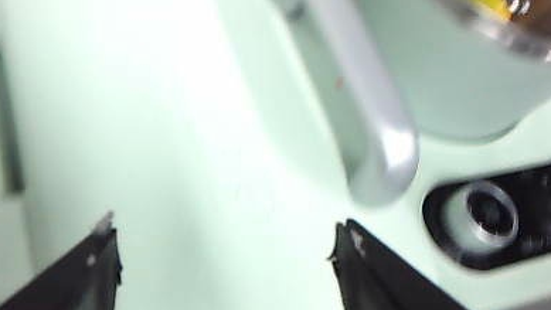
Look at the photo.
**Is the chrome handle at (x=353, y=89) at a distance of less than 72 mm from the tips of the gripper fingers?**
no

**Test item: indicate whether the wide flat griddle cover at (x=133, y=116) is located left or right of the gripper.**
left

